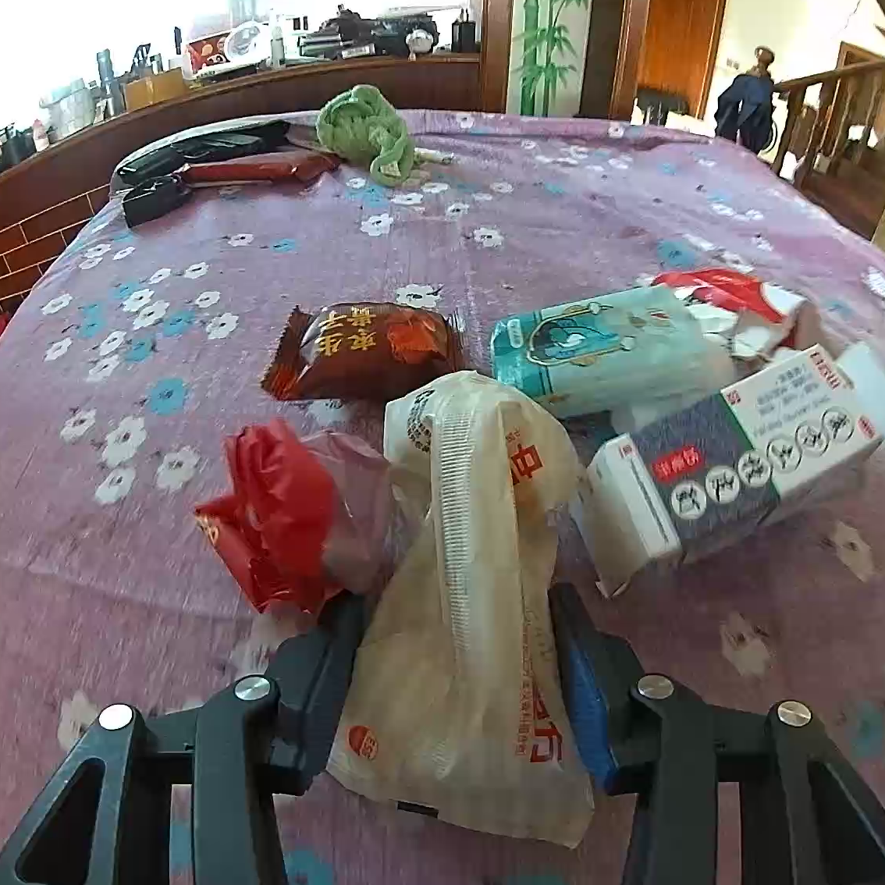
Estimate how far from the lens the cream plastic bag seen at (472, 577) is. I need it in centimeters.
approximately 10.1 centimeters

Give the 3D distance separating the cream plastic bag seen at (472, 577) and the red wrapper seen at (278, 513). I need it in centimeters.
approximately 4.3 centimeters

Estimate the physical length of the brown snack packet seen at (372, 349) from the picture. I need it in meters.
approximately 0.069 meters

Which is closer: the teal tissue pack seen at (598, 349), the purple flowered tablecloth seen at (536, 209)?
the teal tissue pack

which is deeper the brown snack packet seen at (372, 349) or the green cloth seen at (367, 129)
the green cloth

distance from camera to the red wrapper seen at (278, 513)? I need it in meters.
approximately 0.095 meters

